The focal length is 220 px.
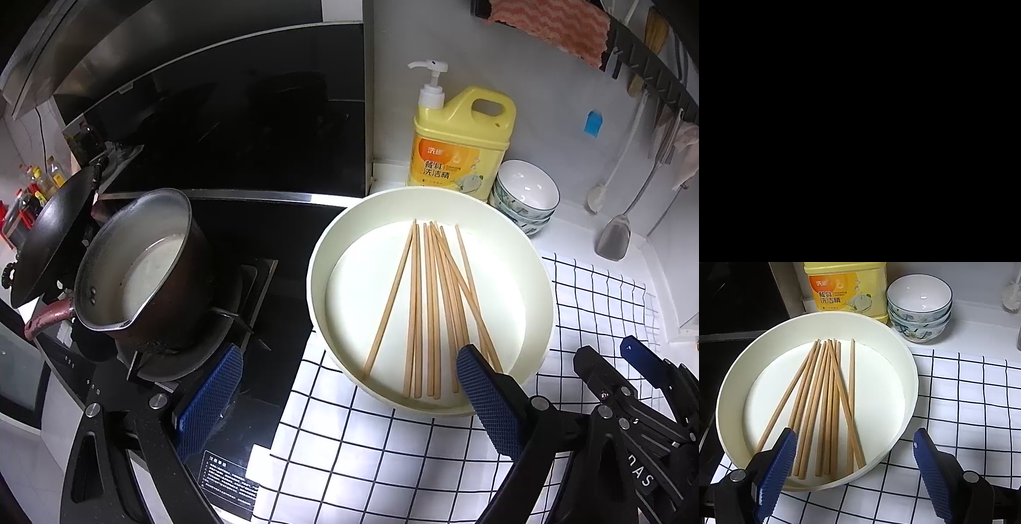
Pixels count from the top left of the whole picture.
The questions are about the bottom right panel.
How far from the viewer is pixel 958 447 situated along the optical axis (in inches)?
11.23

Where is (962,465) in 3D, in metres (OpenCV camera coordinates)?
(0.143, 0.102, 0.271)

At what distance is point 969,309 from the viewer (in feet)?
1.335

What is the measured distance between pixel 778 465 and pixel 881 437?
0.676ft

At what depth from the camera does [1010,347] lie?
1.235 ft

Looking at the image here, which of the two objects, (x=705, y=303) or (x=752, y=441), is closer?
(x=752, y=441)

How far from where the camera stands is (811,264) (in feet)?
1.013

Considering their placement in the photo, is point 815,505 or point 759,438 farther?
point 759,438

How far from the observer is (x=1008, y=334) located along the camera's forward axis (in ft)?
1.298

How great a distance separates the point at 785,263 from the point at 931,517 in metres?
0.510

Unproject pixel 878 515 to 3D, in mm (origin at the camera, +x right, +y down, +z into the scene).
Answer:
(24, 158, 248)

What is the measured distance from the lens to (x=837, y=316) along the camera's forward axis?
358 millimetres

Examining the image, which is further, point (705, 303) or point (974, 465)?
point (705, 303)

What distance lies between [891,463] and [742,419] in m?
0.245

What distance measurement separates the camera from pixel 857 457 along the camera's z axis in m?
0.273

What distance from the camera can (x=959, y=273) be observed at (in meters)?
0.353

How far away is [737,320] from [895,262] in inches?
15.36
